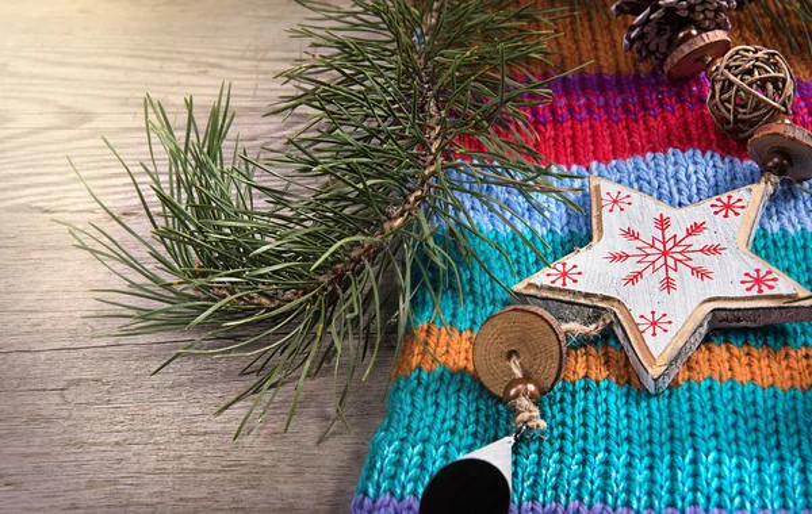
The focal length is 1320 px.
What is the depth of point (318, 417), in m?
0.473
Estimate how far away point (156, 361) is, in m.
0.493
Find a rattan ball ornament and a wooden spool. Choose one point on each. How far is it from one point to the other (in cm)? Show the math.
Rattan ball ornament: at (750, 89), depth ≈ 48.3 cm
Wooden spool: at (523, 344), depth ≈ 43.6 cm
Difference in the image plane ≈ 12.5 cm
Depth difference = 48.3 − 43.6 = 4.7 cm
Distance = √(difference in the image plane² + depth difference²) = √(12.5² + 4.7²) = 13.4 cm
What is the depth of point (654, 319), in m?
0.439
